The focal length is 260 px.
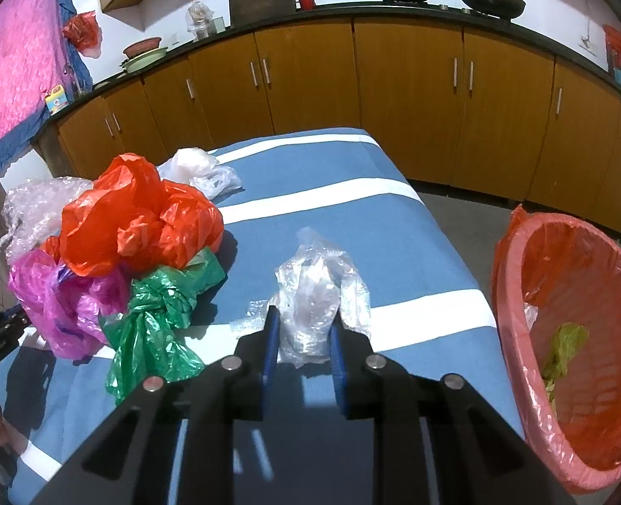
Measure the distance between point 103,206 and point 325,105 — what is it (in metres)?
0.975

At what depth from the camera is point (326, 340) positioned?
0.110m

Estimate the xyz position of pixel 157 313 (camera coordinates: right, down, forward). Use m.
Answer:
(-0.094, 0.038, 0.136)

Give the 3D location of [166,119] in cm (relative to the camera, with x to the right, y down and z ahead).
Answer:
(-79.9, -74.2, 114.9)

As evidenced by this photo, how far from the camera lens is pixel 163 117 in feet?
3.762

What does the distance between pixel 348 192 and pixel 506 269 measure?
15.2 centimetres

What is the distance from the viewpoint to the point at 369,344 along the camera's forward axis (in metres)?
0.091

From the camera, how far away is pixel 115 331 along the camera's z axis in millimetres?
120

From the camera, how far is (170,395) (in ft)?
0.202

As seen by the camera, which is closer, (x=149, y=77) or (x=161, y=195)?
(x=161, y=195)

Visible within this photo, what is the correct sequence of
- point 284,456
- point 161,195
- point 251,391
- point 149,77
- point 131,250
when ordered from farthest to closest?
point 149,77 → point 161,195 → point 131,250 → point 284,456 → point 251,391

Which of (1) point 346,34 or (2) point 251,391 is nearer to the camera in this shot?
(2) point 251,391

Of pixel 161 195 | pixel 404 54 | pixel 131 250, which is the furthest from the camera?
pixel 404 54

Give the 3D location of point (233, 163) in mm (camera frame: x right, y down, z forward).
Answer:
(-101, -117, 317)

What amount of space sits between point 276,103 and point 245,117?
0.589 feet

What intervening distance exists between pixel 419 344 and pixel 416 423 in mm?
87

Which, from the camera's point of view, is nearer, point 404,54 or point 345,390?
point 345,390

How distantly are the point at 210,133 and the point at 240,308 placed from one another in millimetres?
1266

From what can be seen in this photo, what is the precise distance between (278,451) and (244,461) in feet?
0.061

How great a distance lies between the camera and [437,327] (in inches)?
5.36

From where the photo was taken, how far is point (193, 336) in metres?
0.152

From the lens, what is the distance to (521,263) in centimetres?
15.5

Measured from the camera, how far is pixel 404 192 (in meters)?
0.226
